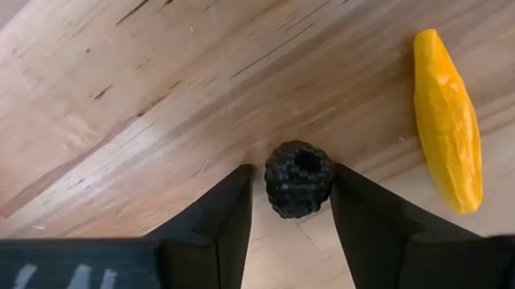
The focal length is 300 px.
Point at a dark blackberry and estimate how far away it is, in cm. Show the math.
Pixel: (298, 177)
Edges: (300, 141), (300, 218)
Size in the image = 218 - 141 = 77 px
Real size ~ 2.6 cm
Distance from the camera = focal length * real size / size in the image = 300 * 2.6 / 77 = 10.1 cm
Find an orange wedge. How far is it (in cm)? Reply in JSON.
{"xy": [448, 121], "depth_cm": 9.0}
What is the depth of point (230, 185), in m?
0.09
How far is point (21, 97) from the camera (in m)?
0.10
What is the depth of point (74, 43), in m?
0.10
